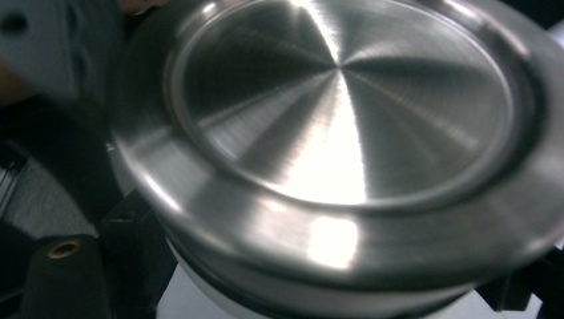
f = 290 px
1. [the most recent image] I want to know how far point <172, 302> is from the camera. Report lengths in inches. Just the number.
7.3
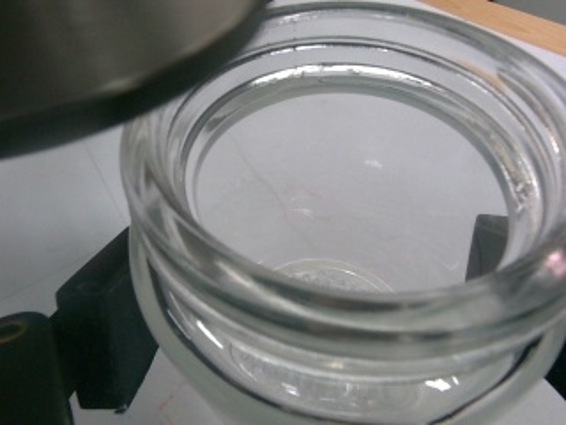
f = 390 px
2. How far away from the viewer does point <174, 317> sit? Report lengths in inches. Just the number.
2.9
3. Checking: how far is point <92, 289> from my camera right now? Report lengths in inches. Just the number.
2.6
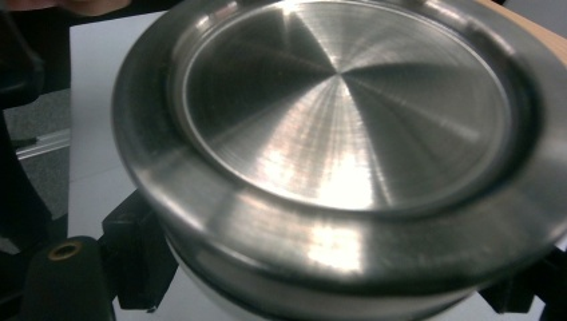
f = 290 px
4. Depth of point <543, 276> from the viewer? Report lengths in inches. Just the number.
2.8
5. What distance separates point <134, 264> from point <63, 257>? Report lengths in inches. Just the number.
0.6
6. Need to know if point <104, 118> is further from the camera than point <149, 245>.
yes
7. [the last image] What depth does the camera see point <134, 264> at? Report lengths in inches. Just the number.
2.9
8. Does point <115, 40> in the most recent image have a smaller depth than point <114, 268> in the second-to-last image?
no
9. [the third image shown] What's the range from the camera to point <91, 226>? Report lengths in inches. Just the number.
8.1
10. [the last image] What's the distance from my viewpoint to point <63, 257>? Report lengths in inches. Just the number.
2.6
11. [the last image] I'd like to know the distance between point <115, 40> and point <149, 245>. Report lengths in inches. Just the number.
14.3
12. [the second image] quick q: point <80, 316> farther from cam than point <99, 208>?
no
